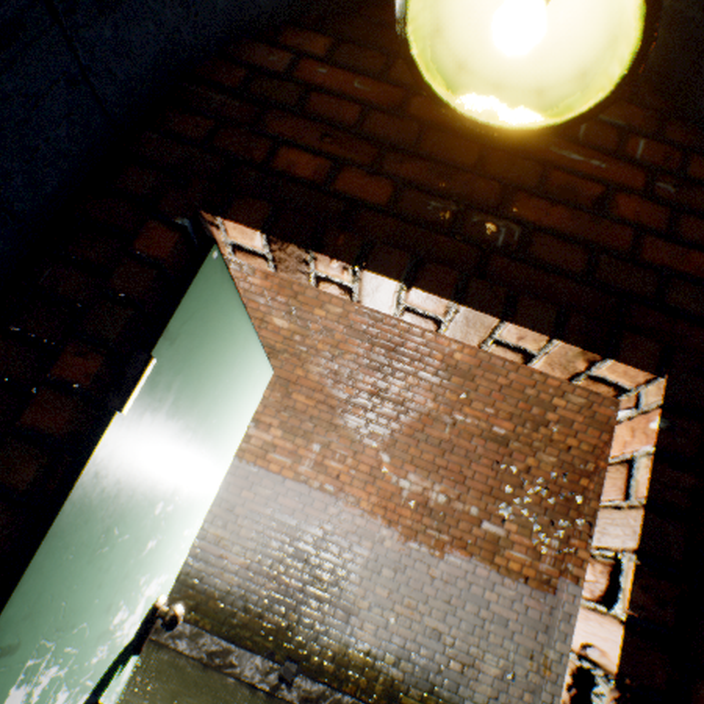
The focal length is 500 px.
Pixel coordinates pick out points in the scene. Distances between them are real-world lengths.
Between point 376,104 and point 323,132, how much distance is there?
170mm

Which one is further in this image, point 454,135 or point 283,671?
point 283,671

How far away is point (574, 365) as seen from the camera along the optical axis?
1129mm

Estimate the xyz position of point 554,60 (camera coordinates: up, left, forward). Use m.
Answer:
(0.63, -0.44, 1.06)

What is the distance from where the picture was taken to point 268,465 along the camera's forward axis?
570 cm

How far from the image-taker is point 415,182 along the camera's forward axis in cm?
122

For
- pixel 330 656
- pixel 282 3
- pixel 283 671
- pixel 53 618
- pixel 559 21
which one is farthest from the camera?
pixel 330 656

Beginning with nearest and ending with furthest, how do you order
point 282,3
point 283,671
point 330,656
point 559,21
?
point 559,21
point 282,3
point 283,671
point 330,656

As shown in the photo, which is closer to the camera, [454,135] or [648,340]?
[648,340]

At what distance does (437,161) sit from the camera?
1245 mm

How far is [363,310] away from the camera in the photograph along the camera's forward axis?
5570mm

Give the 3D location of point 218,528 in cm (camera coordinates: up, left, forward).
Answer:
(-190, 144, 550)

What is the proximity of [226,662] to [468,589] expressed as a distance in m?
2.54

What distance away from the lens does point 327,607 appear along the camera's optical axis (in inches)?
207

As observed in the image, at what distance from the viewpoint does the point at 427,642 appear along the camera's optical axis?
17.0 ft

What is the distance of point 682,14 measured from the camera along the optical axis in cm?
118

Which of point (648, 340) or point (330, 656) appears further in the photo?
point (330, 656)

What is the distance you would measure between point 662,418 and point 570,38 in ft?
2.65

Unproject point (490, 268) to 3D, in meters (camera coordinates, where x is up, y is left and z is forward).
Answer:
(0.19, -0.32, 1.15)

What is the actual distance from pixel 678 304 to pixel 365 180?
0.78m

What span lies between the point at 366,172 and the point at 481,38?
15.0 inches

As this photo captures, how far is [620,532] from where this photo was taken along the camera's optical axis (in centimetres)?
100

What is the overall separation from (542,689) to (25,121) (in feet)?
19.5
